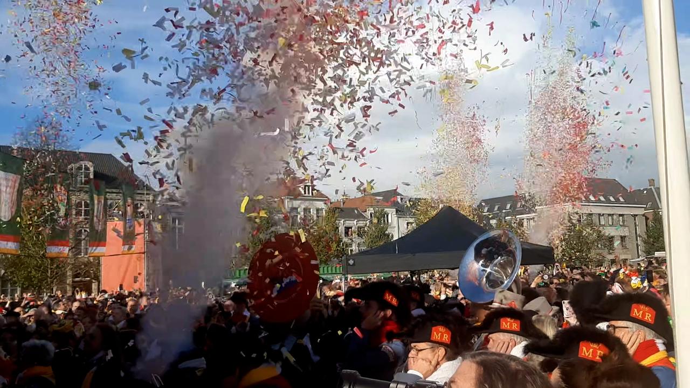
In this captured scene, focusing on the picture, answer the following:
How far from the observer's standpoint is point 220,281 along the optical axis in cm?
534

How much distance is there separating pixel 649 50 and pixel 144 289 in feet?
14.8

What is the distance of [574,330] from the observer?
344 cm

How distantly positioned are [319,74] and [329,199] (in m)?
1.53

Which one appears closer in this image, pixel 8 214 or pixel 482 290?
pixel 482 290

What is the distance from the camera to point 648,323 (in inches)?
150

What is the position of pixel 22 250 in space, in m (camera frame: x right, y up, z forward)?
(-6.90, -1.22, 13.80)

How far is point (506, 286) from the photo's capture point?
6477 millimetres

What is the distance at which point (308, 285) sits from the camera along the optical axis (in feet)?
18.5

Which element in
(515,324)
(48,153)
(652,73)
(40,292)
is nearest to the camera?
(652,73)

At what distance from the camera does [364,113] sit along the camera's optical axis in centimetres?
618

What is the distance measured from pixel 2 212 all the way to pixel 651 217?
55.5m

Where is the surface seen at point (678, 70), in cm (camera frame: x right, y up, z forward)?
(113, 42, 218)

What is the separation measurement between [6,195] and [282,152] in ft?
16.1

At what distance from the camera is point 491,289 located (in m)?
6.67

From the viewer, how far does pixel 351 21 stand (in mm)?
5906

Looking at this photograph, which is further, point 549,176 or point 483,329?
point 549,176

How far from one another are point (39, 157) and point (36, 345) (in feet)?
12.8

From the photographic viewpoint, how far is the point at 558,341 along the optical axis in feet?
11.6

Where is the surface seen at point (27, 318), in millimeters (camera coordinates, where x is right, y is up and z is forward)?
(-4065, -1596, 8242)

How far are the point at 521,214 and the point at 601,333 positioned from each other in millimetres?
27950

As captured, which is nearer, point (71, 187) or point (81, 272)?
point (71, 187)

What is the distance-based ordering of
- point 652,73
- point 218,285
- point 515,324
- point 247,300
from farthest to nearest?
1. point 247,300
2. point 218,285
3. point 515,324
4. point 652,73
